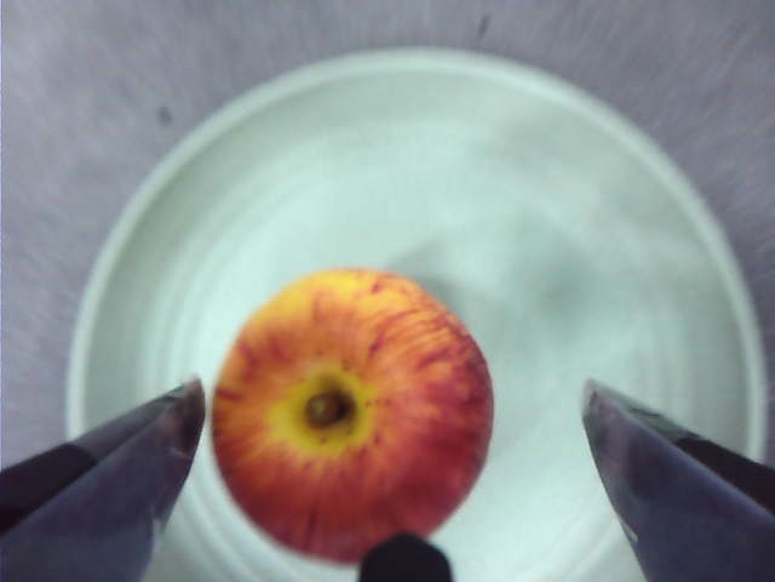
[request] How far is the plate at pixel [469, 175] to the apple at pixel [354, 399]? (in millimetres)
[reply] distance from the plate at pixel [469, 175] to the apple at pixel [354, 399] is roughly 101 millimeters
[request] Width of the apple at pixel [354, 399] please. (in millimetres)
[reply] The apple at pixel [354, 399] is approximately 67 millimeters in width.
